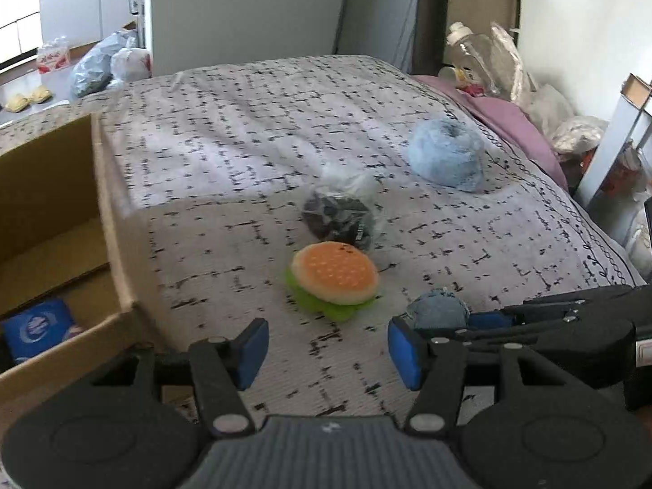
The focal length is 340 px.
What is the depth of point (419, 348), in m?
0.106
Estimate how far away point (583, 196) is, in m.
0.560
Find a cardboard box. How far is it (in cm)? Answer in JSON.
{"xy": [57, 222], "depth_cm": 22.5}
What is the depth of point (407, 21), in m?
1.135
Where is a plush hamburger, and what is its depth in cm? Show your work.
Pixel: (332, 278)
Endpoints: (292, 262), (374, 297)
Apparent span = √((374 − 292)² + (297 − 262)²) = 89 px
True span ≈ 6.0 cm
Distance = focal length × true span ÷ apparent span = 340 × 6.0 ÷ 89 = 22.9 cm
